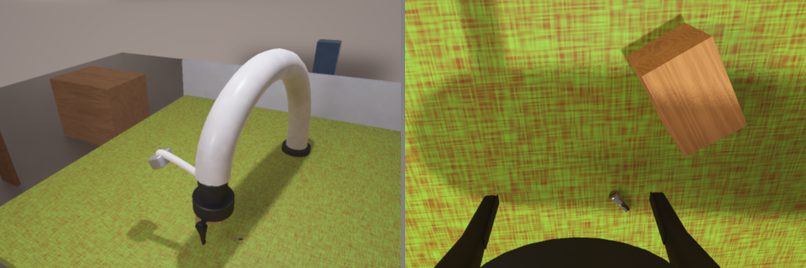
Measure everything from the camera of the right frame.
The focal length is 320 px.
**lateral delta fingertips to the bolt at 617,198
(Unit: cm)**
Roughly 2.9 centimeters to the right.

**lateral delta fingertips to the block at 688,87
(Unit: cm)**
Roughly 5.5 centimeters to the right.

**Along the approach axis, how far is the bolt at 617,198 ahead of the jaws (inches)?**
1.5 inches or so.

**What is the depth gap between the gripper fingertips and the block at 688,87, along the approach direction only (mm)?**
14 millimeters ahead.

